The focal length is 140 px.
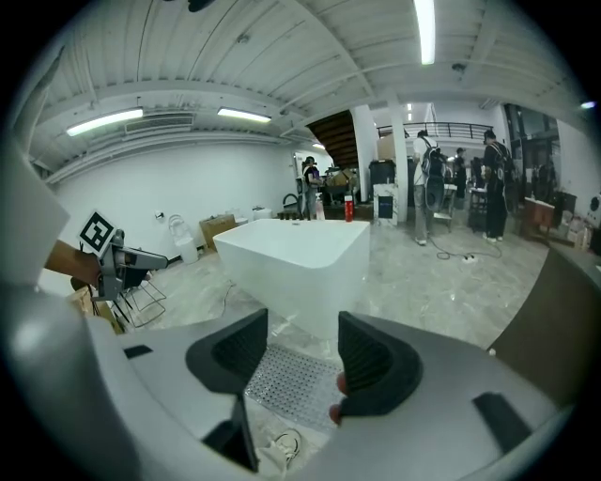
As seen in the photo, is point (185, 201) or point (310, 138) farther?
point (310, 138)

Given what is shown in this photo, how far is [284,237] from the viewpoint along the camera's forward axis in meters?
1.037

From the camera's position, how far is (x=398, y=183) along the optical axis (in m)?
2.389

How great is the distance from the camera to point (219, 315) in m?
1.086

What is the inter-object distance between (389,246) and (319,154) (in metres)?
5.750

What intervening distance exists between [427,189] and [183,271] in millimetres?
3961

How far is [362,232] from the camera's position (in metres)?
0.899

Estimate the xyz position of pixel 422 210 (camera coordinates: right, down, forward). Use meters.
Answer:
(1.649, -0.430, 1.597)

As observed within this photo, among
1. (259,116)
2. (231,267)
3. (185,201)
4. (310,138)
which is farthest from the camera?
(310,138)

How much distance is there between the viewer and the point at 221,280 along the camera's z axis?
5.391ft

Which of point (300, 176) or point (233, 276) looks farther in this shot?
point (300, 176)

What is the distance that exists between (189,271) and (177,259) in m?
1.024

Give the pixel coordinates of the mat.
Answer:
(291,381)

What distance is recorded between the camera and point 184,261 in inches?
89.54

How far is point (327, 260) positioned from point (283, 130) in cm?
442.7

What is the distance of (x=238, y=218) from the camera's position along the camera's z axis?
3369mm

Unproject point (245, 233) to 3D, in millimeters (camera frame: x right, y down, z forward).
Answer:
(-562, -83, 1328)

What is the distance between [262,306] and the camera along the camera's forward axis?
115.7 centimetres
